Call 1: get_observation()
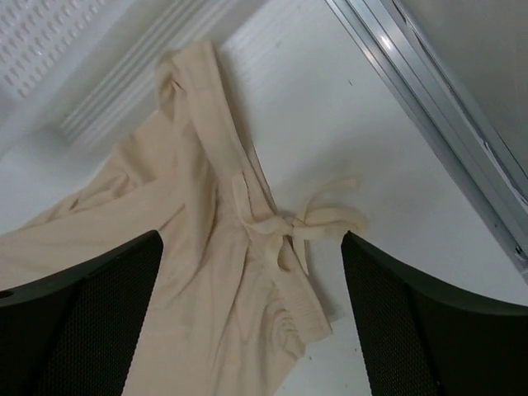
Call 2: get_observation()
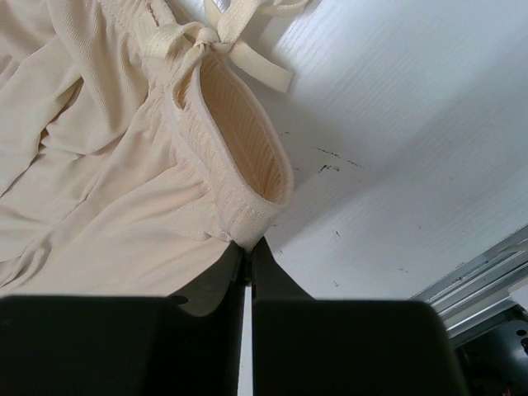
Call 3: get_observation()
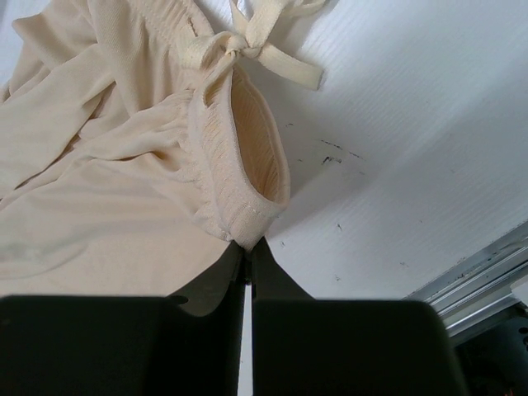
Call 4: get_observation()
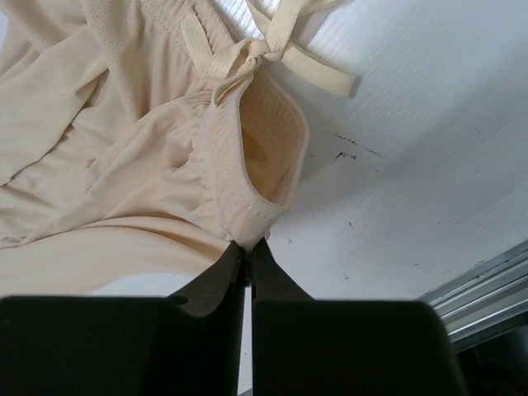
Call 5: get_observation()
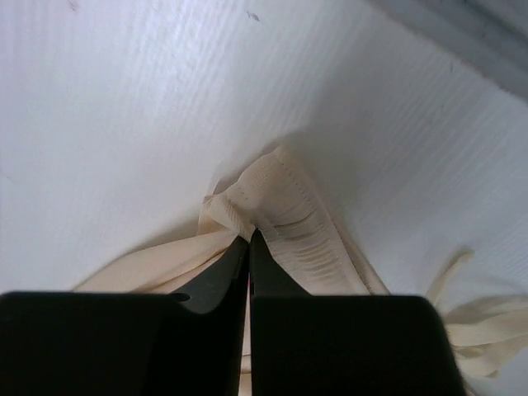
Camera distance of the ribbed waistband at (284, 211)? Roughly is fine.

about 0.16 m

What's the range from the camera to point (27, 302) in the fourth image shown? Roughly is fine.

about 0.03 m

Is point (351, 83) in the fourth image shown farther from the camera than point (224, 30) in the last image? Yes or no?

yes

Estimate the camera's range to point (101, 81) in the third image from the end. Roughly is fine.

about 0.25 m

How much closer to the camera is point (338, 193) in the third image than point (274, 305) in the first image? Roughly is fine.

0.10 m

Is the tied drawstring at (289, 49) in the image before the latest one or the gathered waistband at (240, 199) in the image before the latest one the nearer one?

the gathered waistband

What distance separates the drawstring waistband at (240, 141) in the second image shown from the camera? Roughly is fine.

about 0.17 m

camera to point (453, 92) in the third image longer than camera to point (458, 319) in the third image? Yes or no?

no

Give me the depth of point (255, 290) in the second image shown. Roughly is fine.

about 0.08 m

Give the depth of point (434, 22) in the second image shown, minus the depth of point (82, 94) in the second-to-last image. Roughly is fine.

-0.06 m

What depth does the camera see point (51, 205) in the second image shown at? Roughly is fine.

about 0.31 m

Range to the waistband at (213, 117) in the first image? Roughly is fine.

about 0.30 m

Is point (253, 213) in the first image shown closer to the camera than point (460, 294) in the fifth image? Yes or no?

no

